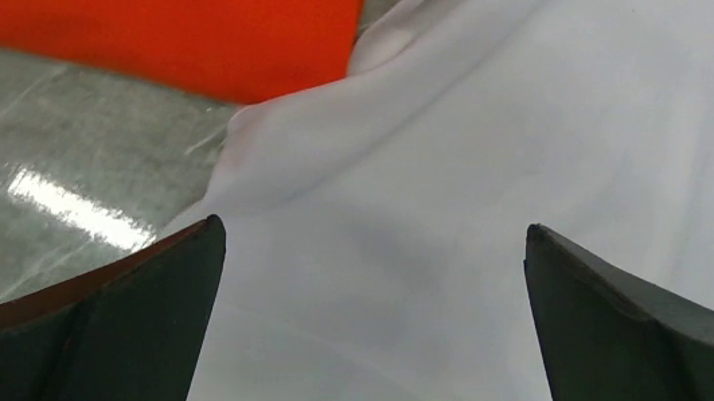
How far does the hand need to go straight ahead to be even with the white cloth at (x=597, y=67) in mm?
approx. 170 millimeters

Give me the side offset to the white cloth, measured from the fingertips. (Unit: mm)
127 millimeters right

